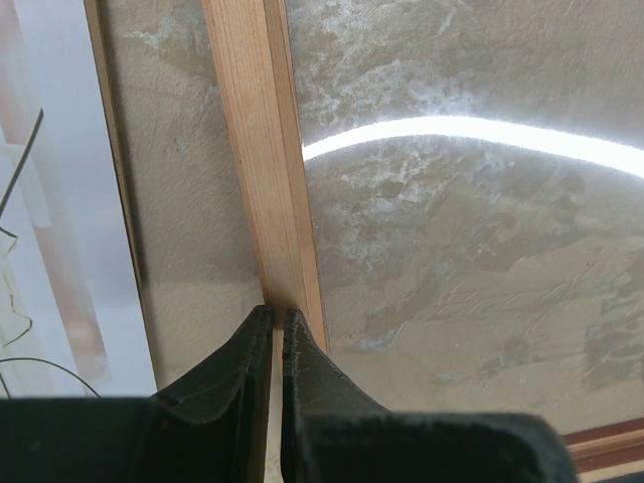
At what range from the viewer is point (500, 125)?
147 millimetres

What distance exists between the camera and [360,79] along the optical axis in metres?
0.131

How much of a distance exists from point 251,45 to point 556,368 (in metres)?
0.215

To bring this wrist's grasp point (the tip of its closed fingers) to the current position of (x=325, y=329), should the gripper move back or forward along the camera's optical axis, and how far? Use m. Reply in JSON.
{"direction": "forward", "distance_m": 0.032}

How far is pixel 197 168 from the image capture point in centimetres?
13.5

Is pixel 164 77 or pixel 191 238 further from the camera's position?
pixel 191 238

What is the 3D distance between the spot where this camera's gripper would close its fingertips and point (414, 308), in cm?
6.5

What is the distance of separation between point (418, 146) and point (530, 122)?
40 millimetres

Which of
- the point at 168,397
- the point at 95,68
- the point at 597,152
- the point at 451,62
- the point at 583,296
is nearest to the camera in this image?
the point at 168,397

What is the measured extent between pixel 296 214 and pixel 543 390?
0.607 ft

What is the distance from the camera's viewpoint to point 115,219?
13.3 cm

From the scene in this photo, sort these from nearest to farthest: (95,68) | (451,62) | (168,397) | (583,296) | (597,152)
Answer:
(168,397) < (95,68) < (451,62) < (597,152) < (583,296)

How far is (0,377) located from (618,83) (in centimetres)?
24.5

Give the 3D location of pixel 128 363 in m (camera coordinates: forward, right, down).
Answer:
(0.165, -0.076, 0.048)

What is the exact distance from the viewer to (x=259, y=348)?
0.103 meters

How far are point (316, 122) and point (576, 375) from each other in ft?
0.653

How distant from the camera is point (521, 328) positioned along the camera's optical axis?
0.204 meters

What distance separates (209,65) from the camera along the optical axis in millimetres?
120

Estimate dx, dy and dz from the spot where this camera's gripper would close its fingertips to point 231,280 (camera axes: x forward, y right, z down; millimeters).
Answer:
(12, -19, -11)

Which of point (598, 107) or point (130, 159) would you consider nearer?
point (130, 159)

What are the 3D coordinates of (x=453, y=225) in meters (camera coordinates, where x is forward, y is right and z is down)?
(0.166, 0.049, -0.006)

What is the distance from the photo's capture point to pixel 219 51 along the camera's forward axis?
0.105 metres

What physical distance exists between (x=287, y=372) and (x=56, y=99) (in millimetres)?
95

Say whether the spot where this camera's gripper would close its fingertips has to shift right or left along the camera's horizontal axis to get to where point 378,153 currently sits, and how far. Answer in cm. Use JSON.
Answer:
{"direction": "right", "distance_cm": 3.3}

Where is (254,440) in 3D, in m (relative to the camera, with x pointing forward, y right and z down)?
(0.079, -0.013, 0.037)

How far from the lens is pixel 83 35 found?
0.107m

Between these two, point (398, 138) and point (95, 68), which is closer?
point (95, 68)
